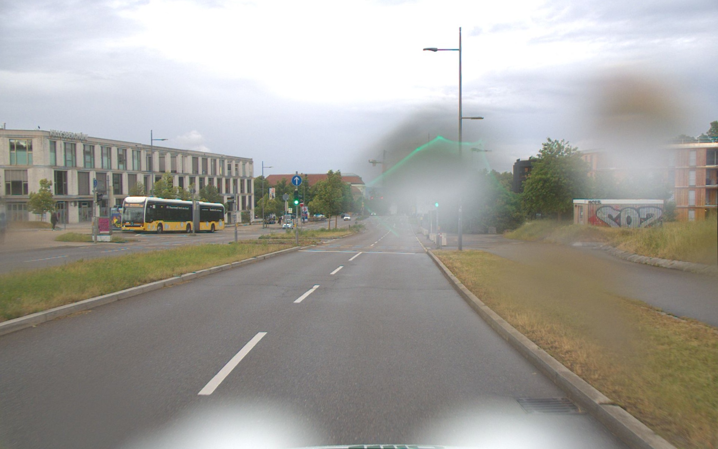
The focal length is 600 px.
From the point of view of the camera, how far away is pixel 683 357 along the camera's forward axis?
6157 millimetres

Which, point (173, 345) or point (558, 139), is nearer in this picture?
point (173, 345)

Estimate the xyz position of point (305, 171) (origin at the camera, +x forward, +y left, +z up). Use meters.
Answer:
(35.18, 3.45, 2.73)

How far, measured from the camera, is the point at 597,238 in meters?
34.5

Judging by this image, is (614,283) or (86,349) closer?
(86,349)

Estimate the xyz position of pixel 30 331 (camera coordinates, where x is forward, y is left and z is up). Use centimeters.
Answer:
(784, 434, -137)

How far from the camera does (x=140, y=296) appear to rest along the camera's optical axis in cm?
1136

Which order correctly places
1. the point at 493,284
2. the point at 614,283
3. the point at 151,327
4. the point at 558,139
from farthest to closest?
the point at 558,139, the point at 493,284, the point at 614,283, the point at 151,327

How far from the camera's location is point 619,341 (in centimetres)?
705

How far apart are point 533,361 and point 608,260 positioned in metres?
14.6

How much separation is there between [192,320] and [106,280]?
468 centimetres

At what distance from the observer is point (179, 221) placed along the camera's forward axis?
6278 centimetres

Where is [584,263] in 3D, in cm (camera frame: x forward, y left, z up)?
(1857, -675, -126)

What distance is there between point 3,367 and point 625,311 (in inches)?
326

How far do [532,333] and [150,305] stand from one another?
633 cm

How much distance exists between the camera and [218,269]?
1730cm

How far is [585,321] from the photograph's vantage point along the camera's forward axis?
846 centimetres

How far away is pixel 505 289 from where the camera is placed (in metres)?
12.2

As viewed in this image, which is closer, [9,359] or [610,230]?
[9,359]

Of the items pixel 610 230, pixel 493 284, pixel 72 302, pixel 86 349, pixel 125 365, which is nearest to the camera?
pixel 125 365

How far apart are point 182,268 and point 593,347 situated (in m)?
11.1

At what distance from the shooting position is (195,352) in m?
6.84

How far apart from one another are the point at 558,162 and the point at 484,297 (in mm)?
39240
